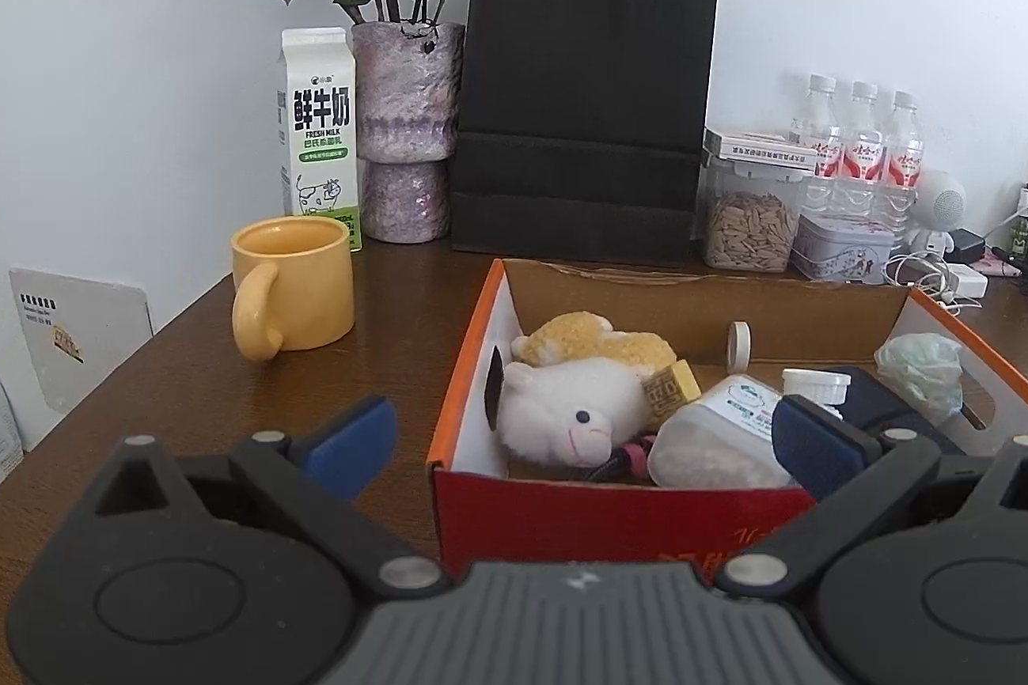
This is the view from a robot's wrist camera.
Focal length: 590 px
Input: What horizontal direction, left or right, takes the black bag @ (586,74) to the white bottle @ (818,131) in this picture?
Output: Right.
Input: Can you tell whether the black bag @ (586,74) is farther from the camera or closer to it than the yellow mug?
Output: Farther.
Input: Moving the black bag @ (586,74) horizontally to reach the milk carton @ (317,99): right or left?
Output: Left.
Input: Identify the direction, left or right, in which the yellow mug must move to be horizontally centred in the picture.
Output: Right.
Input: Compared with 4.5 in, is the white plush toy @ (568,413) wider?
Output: No.
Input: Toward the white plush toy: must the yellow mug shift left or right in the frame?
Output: Right.
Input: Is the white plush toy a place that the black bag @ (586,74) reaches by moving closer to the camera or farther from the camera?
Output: Closer.
